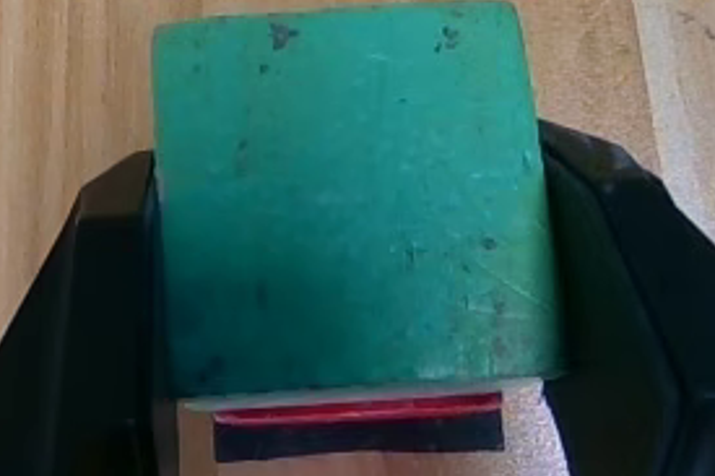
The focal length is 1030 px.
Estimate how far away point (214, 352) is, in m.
0.101
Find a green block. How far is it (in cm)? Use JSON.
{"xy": [352, 185], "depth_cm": 10.3}
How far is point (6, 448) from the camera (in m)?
0.081
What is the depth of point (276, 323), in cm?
10.1
